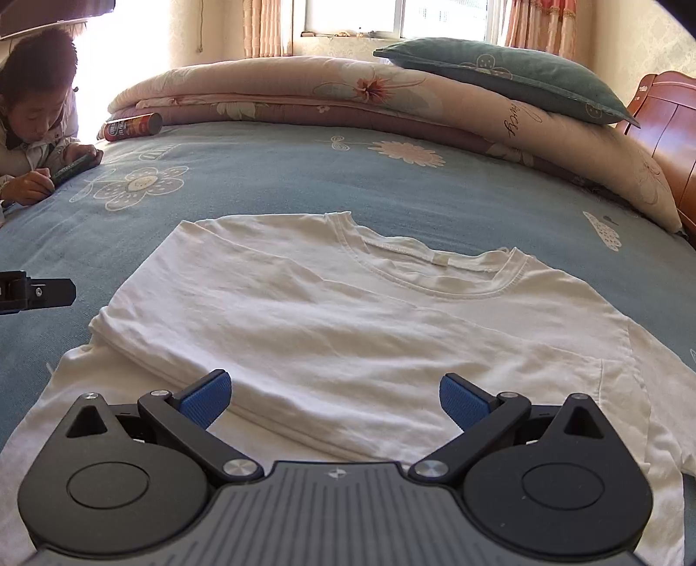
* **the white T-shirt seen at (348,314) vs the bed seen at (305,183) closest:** the white T-shirt
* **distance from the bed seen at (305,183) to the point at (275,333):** 263 millimetres
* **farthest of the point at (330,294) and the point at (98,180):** the point at (98,180)
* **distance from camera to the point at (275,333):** 212 millimetres
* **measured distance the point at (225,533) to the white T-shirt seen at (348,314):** 197 millimetres
